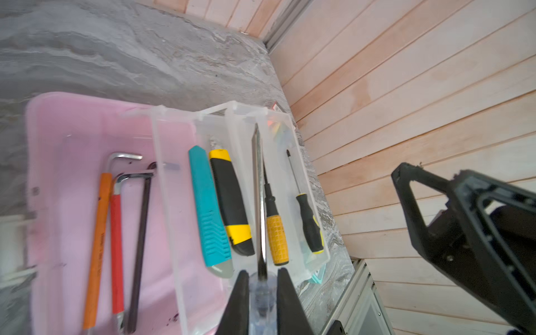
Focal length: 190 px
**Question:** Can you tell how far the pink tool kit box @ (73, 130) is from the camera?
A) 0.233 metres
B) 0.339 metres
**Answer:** A

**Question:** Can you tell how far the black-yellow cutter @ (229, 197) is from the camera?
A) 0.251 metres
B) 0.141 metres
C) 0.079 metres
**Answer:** A

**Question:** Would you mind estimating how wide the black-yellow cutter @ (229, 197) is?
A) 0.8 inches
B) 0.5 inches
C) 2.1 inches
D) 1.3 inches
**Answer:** D

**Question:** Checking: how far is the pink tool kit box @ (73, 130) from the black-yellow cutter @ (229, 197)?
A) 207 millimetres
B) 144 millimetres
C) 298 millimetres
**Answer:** A

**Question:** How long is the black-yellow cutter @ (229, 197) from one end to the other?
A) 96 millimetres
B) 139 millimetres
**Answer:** B

